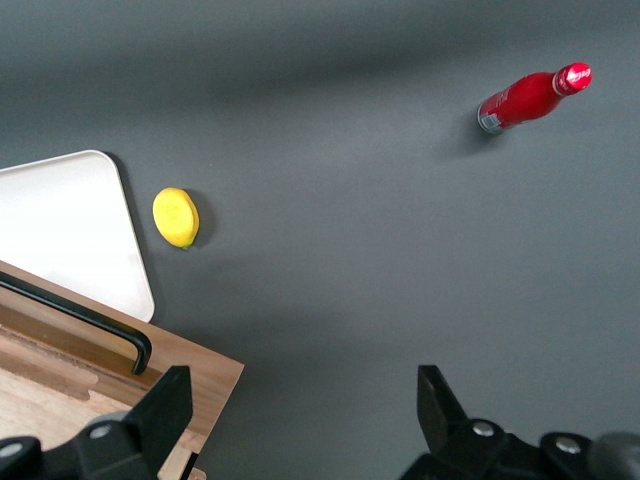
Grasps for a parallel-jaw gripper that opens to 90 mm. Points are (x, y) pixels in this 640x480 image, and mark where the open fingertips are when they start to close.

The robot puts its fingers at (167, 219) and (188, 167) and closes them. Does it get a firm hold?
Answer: No

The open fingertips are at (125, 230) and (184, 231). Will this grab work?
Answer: No

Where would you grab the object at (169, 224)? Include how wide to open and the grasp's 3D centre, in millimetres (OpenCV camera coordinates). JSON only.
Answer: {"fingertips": [[151, 214], [209, 215]], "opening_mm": 83, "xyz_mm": [-208, -36, 555]}

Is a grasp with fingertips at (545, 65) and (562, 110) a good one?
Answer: Yes

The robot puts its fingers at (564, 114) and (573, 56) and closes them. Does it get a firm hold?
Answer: Yes

